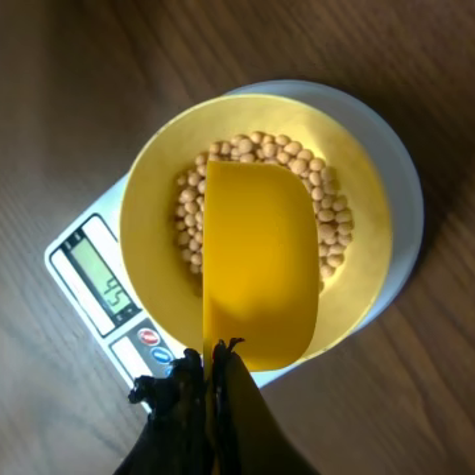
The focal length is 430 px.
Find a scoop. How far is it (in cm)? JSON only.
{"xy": [259, 224], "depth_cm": 12.0}
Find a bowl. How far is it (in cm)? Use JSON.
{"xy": [230, 116], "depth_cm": 19.4}
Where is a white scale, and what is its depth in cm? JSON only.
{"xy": [83, 259], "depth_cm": 28.2}
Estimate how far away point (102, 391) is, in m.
0.311
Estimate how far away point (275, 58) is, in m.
0.251
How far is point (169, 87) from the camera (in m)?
0.270
